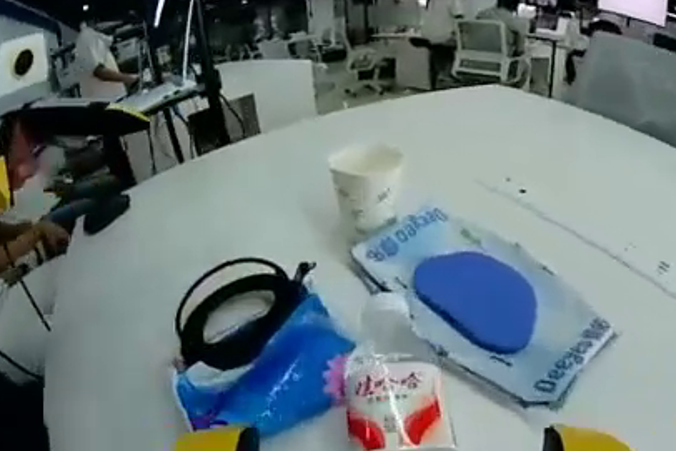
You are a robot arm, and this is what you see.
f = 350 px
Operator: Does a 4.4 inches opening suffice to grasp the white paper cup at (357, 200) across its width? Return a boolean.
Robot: true
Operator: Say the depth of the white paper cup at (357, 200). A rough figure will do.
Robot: about 31 centimeters
